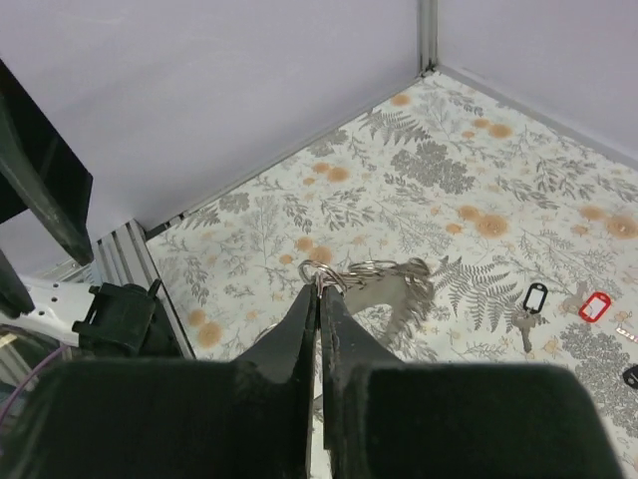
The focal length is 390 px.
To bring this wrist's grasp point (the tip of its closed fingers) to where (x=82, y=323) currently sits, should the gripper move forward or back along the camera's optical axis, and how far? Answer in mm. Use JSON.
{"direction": "forward", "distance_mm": 281}

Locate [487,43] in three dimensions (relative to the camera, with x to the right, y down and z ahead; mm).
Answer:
(317, -384, 740)

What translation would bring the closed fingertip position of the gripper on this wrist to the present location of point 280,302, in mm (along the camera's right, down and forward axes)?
(-62, 69, 432)

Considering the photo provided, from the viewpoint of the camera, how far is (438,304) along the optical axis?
0.529 meters

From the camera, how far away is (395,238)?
0.609m

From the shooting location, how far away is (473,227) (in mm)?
592

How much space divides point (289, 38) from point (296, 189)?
0.885 ft

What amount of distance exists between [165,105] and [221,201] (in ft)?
0.622

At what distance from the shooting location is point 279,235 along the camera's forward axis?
66.0 centimetres

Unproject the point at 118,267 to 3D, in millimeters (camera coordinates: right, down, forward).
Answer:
(-363, 42, 689)

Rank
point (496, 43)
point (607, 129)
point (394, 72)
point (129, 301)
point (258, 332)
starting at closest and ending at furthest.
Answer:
point (129, 301), point (258, 332), point (607, 129), point (496, 43), point (394, 72)

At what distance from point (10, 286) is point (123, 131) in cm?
59.7

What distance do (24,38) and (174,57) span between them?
0.193 m

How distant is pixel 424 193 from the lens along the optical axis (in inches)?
25.61

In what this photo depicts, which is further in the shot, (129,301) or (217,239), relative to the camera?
(217,239)

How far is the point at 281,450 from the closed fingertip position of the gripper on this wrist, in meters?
0.098

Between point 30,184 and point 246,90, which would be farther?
point 246,90

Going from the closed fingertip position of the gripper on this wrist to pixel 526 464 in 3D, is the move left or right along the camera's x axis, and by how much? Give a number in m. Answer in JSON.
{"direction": "right", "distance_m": 0.016}

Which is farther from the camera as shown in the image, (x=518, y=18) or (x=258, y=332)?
(x=518, y=18)

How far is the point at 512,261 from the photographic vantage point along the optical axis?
54.4 cm

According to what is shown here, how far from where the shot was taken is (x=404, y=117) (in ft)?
2.554

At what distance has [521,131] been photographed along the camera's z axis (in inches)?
27.19

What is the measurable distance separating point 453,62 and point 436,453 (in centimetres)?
95.6

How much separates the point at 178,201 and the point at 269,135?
22.8 cm

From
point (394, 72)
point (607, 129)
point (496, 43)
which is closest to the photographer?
point (607, 129)

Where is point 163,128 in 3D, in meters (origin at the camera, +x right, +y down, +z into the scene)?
(-0.278, -0.203, 0.680)

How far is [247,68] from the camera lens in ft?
2.266
